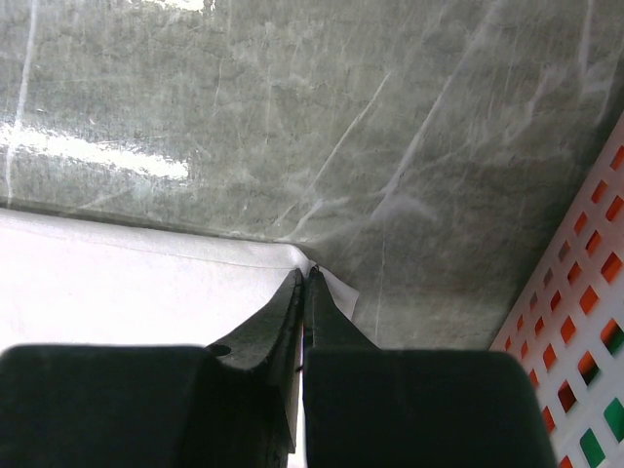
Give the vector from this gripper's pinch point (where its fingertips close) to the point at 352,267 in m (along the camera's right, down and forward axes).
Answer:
(0.018, -0.005, 0.001)

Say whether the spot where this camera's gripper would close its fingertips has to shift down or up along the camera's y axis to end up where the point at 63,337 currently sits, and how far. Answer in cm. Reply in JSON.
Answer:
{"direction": "down", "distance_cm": 3.0}

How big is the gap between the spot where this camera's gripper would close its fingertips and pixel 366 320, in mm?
34

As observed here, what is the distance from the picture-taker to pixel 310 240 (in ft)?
0.471

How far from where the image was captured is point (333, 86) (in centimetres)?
11.7

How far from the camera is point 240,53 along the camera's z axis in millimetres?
112

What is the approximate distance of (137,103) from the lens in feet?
0.388

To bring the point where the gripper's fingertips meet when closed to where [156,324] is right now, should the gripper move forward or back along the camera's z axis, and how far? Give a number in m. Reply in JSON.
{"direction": "forward", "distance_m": 0.019}

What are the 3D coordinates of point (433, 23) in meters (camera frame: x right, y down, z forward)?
(0.033, -0.060, 0.109)

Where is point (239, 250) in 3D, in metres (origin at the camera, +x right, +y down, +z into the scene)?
(-0.030, 0.007, 0.145)

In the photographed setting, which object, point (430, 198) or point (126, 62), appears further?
point (430, 198)

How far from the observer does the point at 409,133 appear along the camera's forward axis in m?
0.124

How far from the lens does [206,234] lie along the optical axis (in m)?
0.141

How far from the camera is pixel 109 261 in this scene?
0.148m

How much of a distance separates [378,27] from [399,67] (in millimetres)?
13

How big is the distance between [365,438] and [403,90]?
10.9cm

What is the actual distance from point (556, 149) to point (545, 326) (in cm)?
5.9

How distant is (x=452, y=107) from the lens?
0.395 ft

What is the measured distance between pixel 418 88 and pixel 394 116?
0.43 inches

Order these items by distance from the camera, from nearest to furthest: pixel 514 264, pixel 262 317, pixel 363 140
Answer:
pixel 262 317 < pixel 363 140 < pixel 514 264

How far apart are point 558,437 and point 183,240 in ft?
0.426

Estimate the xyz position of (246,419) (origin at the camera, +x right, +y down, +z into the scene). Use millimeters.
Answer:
(-10, 26, 52)

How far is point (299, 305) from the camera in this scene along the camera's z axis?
4.47 inches

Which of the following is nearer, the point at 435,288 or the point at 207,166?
the point at 207,166

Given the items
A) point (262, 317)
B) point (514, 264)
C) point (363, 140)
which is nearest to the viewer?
point (262, 317)

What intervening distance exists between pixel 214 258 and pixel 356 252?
5.4cm
